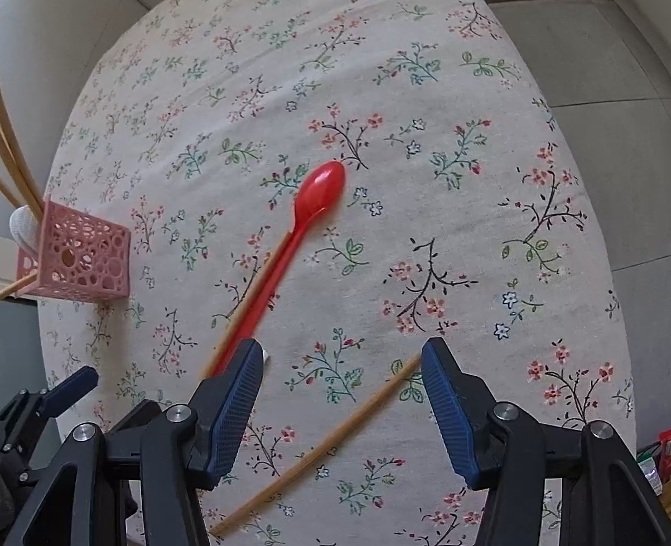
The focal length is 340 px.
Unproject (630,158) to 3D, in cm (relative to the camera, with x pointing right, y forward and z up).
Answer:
(51.2, 40.3, 19.3)

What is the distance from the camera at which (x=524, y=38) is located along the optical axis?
1.637 ft

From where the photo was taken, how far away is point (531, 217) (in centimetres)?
17.5

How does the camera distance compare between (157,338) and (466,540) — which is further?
(157,338)

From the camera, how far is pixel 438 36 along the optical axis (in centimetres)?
21.1

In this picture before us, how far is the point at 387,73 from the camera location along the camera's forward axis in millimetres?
220

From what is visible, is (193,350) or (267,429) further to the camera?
(193,350)

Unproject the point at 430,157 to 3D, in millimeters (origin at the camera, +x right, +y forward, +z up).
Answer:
(60, 203, 73)

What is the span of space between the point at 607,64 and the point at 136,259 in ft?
2.773

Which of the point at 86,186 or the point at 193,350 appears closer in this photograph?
the point at 193,350

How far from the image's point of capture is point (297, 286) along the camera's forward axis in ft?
0.732

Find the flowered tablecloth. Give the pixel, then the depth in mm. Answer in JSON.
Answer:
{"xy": [410, 77], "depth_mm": 213}

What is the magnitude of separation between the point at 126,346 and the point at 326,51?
323 millimetres

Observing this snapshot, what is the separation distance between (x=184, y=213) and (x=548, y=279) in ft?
0.907

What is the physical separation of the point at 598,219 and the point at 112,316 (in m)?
0.674

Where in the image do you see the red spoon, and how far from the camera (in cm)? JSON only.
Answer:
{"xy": [299, 228], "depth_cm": 22.5}

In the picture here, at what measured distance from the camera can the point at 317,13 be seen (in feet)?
0.865

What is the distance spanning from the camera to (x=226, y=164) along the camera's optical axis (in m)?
0.262

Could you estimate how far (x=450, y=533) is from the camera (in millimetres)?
163
